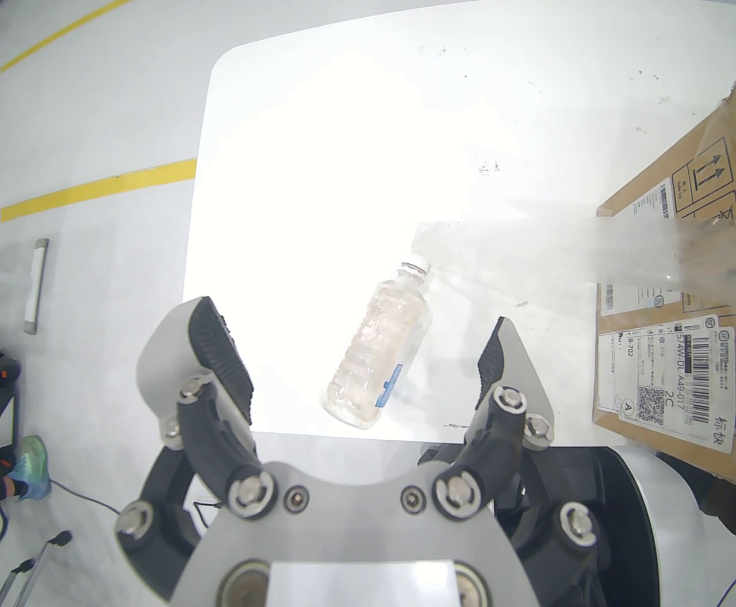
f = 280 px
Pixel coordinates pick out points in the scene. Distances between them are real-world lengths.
the spot at pixel (80, 120) to the spot at pixel (529, 307) dist:
223.8 centimeters
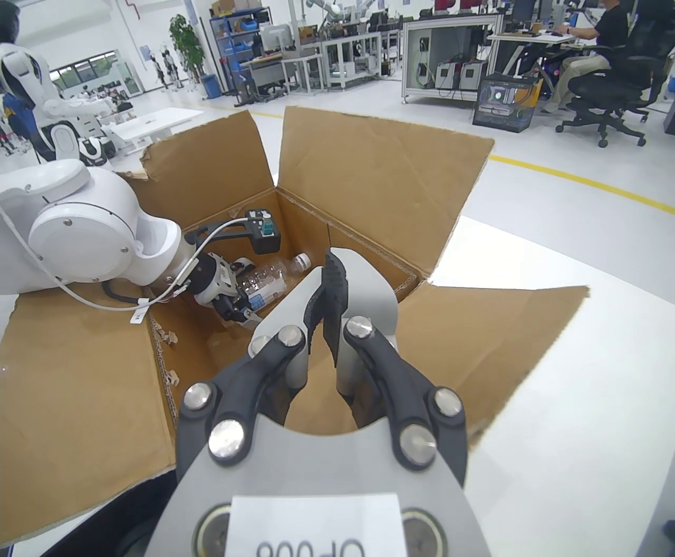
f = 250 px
the spot at pixel (136, 19) to the spot at pixel (306, 63) dist:
379.0 centimeters
